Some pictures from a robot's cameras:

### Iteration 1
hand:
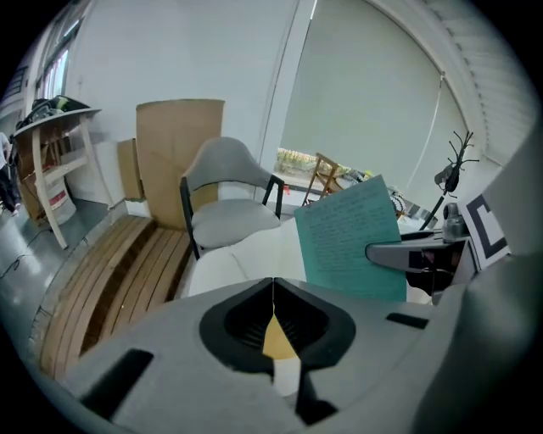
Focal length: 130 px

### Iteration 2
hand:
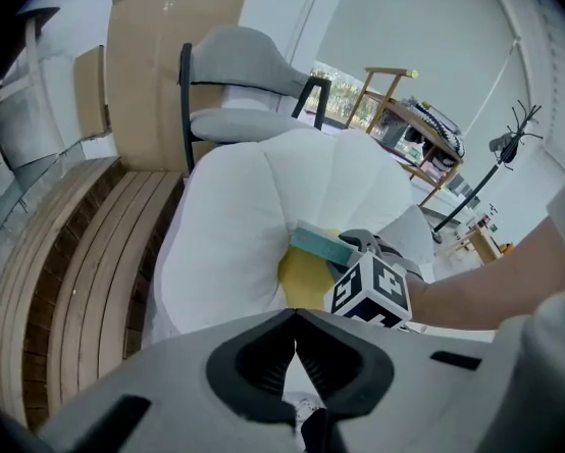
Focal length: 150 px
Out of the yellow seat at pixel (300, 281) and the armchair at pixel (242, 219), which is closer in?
armchair
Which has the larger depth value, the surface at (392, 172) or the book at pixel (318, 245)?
surface at (392, 172)
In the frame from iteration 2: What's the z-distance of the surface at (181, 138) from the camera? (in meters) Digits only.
0.641
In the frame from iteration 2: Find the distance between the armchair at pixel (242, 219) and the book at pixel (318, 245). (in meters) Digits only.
0.154
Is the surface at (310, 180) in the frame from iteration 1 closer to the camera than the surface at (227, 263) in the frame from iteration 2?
No
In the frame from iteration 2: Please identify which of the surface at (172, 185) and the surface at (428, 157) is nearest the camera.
surface at (172, 185)
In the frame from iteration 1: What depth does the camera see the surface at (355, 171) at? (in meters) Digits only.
0.708
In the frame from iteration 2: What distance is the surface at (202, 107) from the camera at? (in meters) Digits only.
0.596
